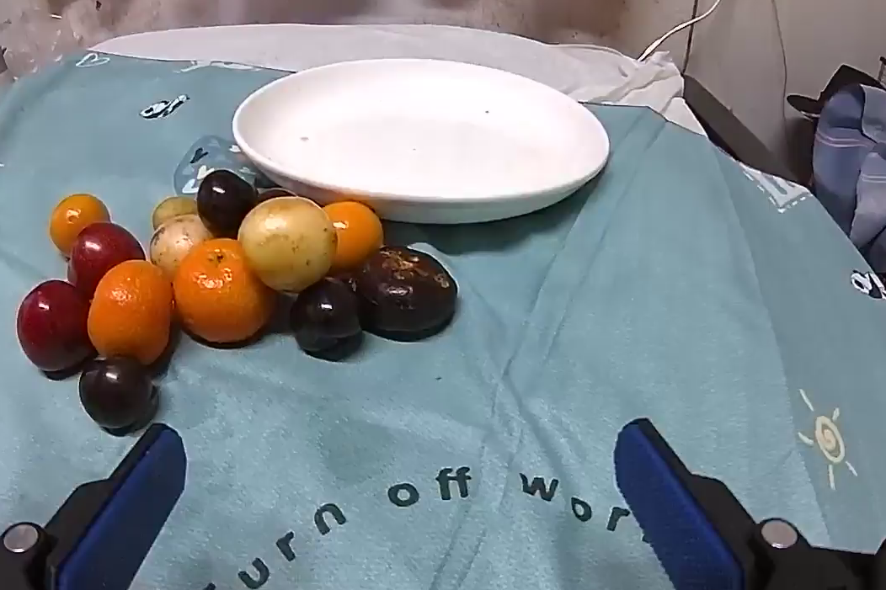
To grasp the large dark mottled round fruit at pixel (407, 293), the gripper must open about 4.5 centimetres.
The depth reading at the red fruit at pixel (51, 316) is 18.3 centimetres.
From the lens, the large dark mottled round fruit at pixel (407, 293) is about 21.7 centimetres away.
